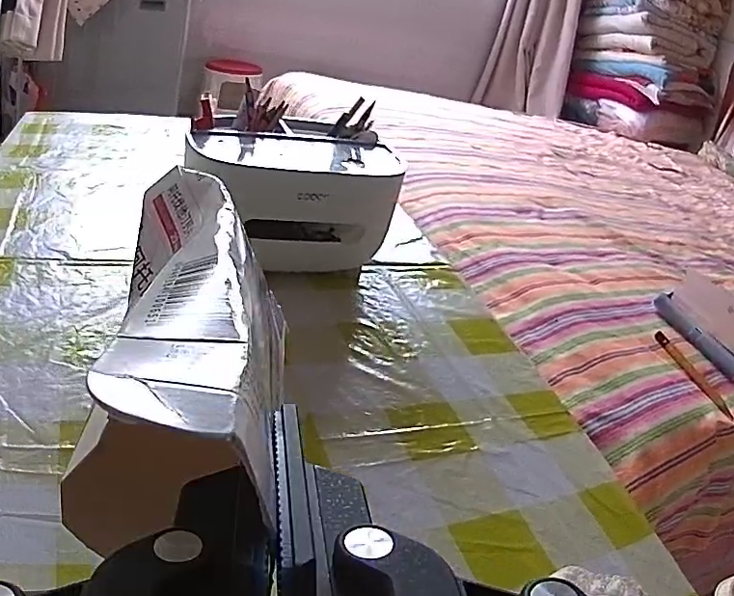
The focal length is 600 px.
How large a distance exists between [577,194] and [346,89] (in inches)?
27.51

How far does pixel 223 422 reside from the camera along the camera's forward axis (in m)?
0.09

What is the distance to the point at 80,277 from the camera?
0.48 metres

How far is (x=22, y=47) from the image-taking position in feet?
4.38

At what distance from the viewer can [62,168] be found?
0.68m

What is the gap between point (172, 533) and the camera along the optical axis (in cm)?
8.0

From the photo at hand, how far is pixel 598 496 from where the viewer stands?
15.68 inches

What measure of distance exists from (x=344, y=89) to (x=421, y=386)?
1.18 meters

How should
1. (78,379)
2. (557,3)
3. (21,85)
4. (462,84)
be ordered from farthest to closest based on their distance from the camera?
(462,84) > (557,3) > (21,85) > (78,379)

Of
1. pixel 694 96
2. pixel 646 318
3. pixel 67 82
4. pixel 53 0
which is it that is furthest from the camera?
pixel 694 96

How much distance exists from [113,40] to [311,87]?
0.91 m

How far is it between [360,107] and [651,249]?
1.858 feet

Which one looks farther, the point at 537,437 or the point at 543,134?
the point at 543,134

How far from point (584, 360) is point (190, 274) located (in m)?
0.52

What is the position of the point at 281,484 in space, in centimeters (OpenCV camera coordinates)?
(-1.4, 3.2, 9.8)

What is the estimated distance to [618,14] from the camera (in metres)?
2.47

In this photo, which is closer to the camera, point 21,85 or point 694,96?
point 21,85

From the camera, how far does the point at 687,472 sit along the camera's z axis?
1.550 ft

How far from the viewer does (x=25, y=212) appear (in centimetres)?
55.8

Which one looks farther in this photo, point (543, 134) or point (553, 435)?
point (543, 134)

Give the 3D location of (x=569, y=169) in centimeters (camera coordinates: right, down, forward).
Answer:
(45.3, -27.6, 123.9)

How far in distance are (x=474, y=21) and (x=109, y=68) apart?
187.2cm

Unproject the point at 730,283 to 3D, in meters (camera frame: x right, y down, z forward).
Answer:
(0.621, -0.021, 0.870)
